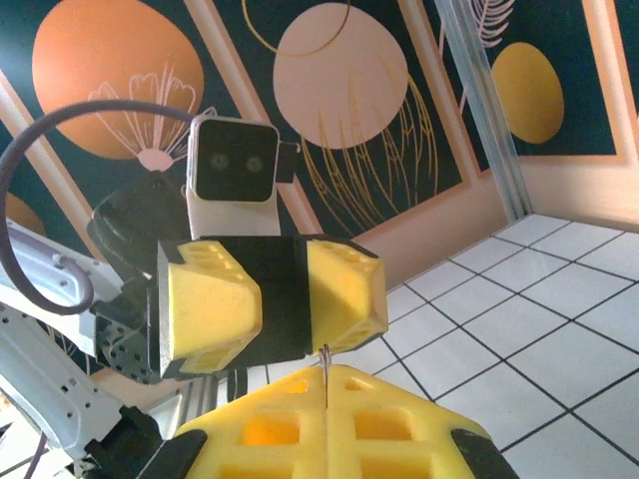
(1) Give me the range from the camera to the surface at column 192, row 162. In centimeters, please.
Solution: approx. 19.8cm
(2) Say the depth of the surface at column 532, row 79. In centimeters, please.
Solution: approx. 66.1cm
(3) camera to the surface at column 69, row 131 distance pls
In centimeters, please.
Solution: approx. 65.4cm
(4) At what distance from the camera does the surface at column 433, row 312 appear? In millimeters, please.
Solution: approx. 629mm
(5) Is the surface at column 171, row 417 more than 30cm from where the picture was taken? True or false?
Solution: true
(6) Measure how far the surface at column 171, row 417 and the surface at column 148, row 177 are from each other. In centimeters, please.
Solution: approx. 57.2cm
